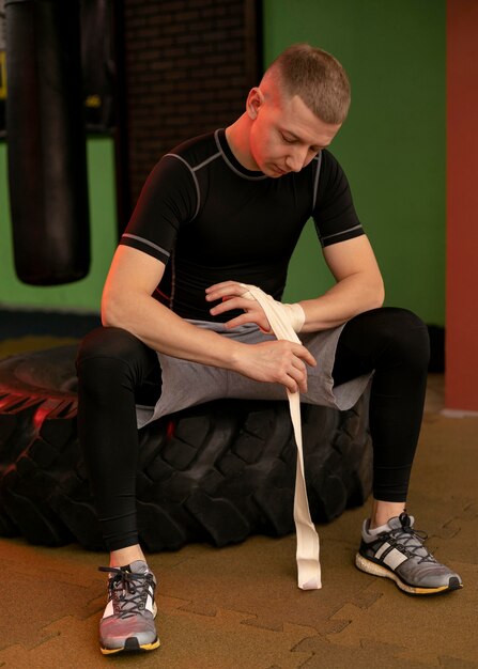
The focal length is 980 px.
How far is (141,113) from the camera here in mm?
5289

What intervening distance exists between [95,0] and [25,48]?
6.30 feet

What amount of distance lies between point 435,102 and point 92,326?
2.22 m

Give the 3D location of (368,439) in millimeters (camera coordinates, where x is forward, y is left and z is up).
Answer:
(2398, -316, -257)

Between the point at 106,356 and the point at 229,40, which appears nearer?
the point at 106,356

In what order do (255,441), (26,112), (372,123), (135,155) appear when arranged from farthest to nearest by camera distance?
(135,155) → (372,123) → (26,112) → (255,441)

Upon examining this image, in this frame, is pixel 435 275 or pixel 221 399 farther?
pixel 435 275

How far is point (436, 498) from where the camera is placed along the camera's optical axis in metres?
2.47

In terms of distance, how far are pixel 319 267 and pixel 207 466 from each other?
2.50 m

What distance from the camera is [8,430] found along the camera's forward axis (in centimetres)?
222

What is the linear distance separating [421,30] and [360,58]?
288 mm

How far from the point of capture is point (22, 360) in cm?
269

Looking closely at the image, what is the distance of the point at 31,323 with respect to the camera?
5488mm

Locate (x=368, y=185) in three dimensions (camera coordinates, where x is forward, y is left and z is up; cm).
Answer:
(430, -57, 65)

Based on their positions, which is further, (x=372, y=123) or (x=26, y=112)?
(x=372, y=123)

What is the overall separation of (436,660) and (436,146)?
287 cm

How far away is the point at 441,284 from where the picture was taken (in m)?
4.18

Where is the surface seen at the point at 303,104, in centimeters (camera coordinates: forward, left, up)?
(184, -12, 43)

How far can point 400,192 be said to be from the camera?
4234 mm

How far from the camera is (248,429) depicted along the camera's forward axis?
2.15 m

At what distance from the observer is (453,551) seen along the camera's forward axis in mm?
2096

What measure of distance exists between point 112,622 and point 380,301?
870 millimetres

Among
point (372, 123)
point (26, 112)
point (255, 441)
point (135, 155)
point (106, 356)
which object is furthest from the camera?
point (135, 155)
